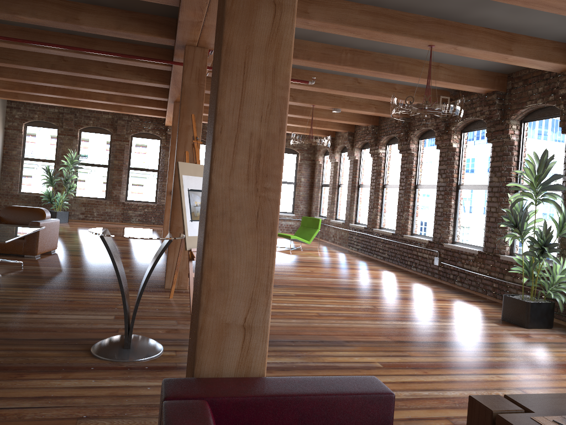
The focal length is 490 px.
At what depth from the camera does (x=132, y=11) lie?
6.01 m

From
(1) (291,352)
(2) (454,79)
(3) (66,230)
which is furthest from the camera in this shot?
(3) (66,230)

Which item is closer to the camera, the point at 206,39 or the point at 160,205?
the point at 206,39

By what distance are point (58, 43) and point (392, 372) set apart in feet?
21.0

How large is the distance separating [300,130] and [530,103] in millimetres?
7944

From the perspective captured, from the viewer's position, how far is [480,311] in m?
6.42

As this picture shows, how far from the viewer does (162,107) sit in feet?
38.7

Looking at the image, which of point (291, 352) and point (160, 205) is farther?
point (160, 205)

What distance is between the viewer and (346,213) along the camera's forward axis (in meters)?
13.2

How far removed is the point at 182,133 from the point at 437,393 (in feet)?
13.8

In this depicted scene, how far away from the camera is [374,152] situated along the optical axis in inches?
461

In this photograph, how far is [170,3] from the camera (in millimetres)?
4927

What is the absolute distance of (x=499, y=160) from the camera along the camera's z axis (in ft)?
24.4

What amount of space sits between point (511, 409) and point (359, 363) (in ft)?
7.06

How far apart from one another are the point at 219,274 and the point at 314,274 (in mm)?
6516

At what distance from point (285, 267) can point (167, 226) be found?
3.00 m

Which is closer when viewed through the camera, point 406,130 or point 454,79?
point 454,79

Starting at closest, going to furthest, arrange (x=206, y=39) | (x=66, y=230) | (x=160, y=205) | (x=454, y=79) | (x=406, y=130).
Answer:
(x=206, y=39) → (x=454, y=79) → (x=406, y=130) → (x=66, y=230) → (x=160, y=205)

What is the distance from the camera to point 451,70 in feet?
23.4

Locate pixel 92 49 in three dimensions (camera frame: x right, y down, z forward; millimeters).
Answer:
(-2602, -1909, 6670)

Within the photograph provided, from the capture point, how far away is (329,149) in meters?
14.6

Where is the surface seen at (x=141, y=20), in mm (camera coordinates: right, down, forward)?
(-1742, -2090, 6040)

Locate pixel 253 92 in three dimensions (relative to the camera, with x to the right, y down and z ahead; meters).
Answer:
(-0.11, -0.39, 1.93)
